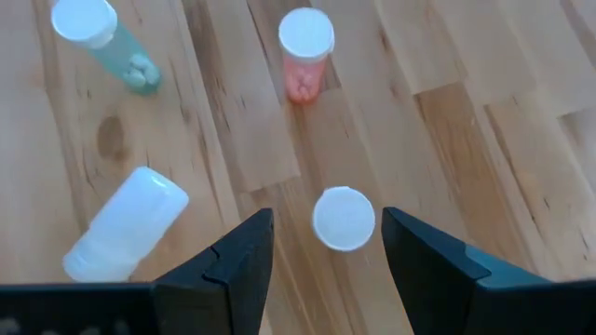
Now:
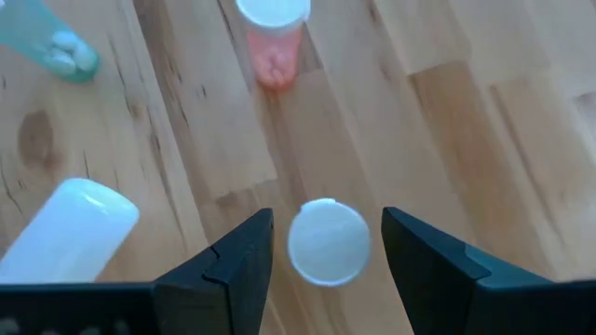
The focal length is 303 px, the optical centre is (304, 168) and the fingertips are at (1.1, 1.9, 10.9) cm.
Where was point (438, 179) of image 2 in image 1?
[436, 181]
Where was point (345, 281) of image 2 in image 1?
[354, 248]
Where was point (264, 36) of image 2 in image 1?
[297, 63]
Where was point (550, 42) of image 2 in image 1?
[537, 68]
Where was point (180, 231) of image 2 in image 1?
[220, 214]
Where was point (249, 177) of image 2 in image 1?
[277, 174]
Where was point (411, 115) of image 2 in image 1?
[415, 128]
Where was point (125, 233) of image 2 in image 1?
[176, 214]
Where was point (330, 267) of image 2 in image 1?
[344, 238]
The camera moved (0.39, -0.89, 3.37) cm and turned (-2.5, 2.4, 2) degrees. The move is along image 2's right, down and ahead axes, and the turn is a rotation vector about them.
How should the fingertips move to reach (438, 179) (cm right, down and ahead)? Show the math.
In image 1: (436, 181)
Lens distortion: small
Corrected for the turn = (436, 181) rotated by (2.5, -2.4, -2) degrees = (421, 163)
Shift in x = 421 - 438 = -17 px
Pixels from centre = 421 - 304 = 117 px
Depth = (focal length * move right - pixels from centre * move ahead) / shift = (303 * 0.39 - 117 * 3.37) / (-17) = (118.17 - 394.29) / (-17) = -276.12 / (-17) = 16.2 cm
Right of the camera = (x - centre x) * depth / focal length = (438 - 304) * 16.2 / 303 = 7.2 cm
Down from the camera = (y - centre y) * depth / focal length = (179 - 168) * 16.2 / 303 = 0.6 cm
Offset = (right, down, depth) - fingertips = (7.2, 0.6, 16.2) - (1.1, 1.9, 10.9) = (6.1, -1.3, 5.3) cm
Would the fingertips close on that exact spot? no
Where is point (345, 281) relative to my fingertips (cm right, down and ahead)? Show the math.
In image 1: (354, 248)
Lens distortion: small
Corrected for the turn = (354, 248) rotated by (2.5, -2.4, -2) degrees = (343, 232)
Shift in y = 232 - 281 = -49 px
Pixels from centre = 232 - 168 = 64 px
Depth = (focal length * move down - pixels from centre * move ahead) / shift = (303 * (-0.89) - 64 * 3.37) / (-49) = (-269.67 - 215.68) / (-49) = -485.35 / (-49) = 9.9 cm
Right of the camera = (x - centre x) * depth / focal length = (345 - 304) * 9.9 / 303 = 1.3 cm
Down from the camera = (y - centre y) * depth / focal length = (281 - 168) * 9.9 / 303 = 3.7 cm
Offset = (right, down, depth) - fingertips = (1.3, 3.7, 9.9) - (1.1, 1.9, 10.9) = (0.2, 1.8, -1.0) cm
Would the fingertips close on that exact spot? maybe
